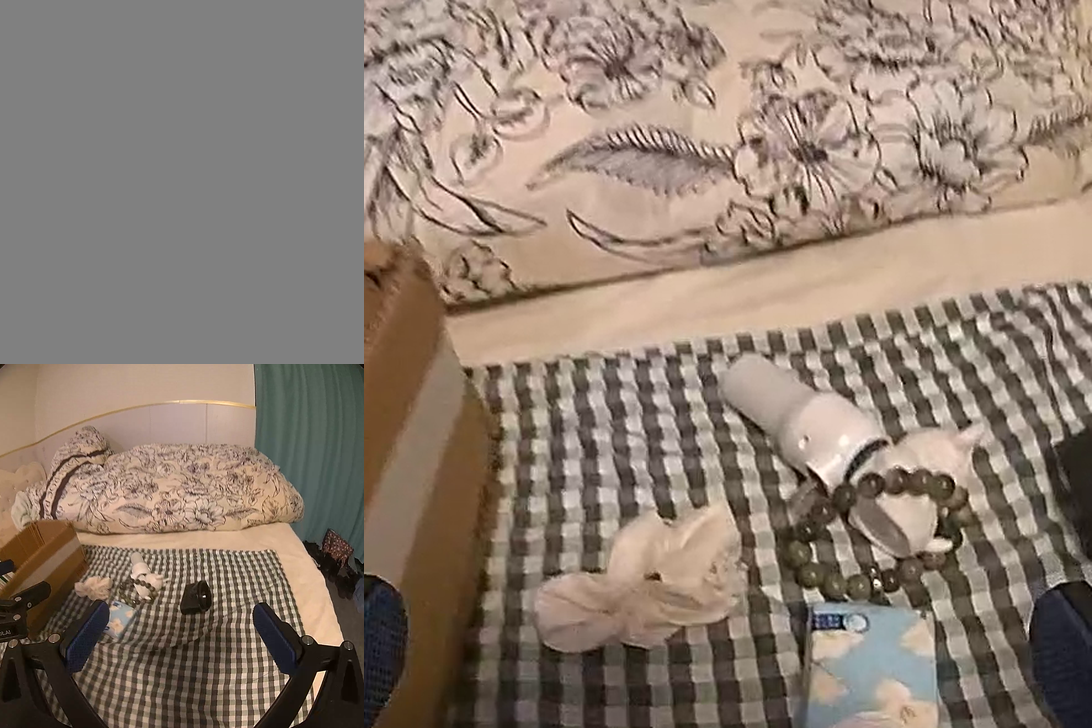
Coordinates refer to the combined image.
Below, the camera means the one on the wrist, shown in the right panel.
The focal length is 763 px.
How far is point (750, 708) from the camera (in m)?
0.288
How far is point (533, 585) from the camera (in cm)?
34.2
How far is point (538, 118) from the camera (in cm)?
47.0
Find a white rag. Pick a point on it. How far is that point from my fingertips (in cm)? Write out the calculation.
Where the fingertips would meet: at (714, 569), depth ~ 13.1 cm
White rag: at (643, 584), depth ~ 30.2 cm
Forward = object depth - fingertip depth = 30.2 - 13.1 = 17.1 cm
Right of the fingertips ~ -2.9 cm
Down from the fingertips ~ 5.3 cm
Total distance = sqrt(forward**2 + right**2 + down**2) = sqrt(17.1**2 + (-2.9)**2 + 5.3**2) = 18.1 cm
